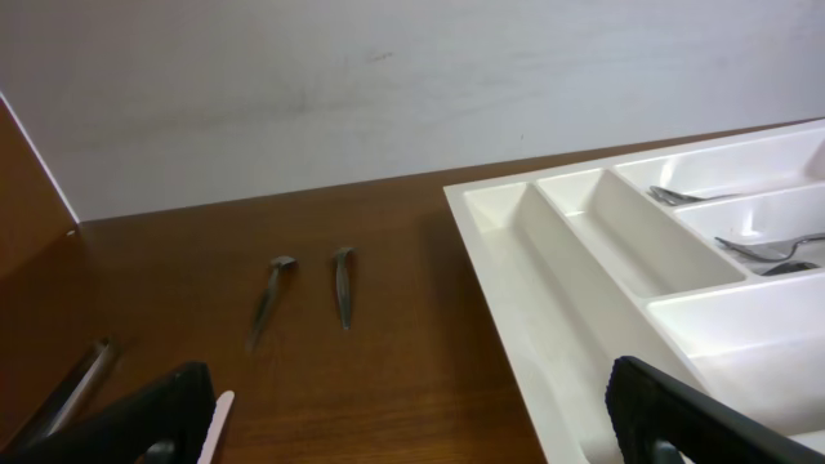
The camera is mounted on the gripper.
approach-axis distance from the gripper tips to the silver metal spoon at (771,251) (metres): 0.25
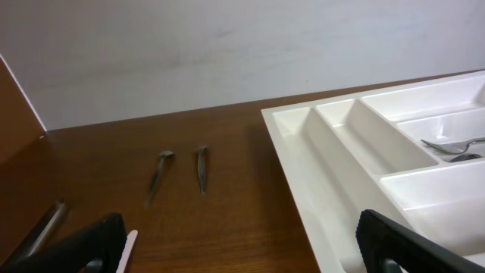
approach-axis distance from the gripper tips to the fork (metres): 0.24
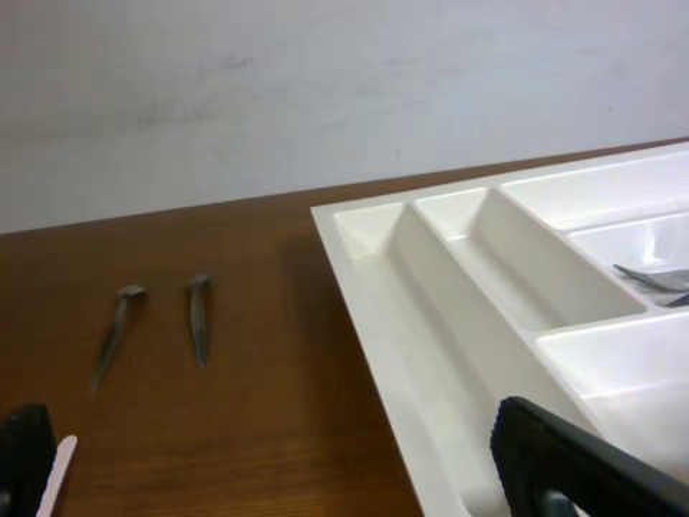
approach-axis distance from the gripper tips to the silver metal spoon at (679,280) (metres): 0.24
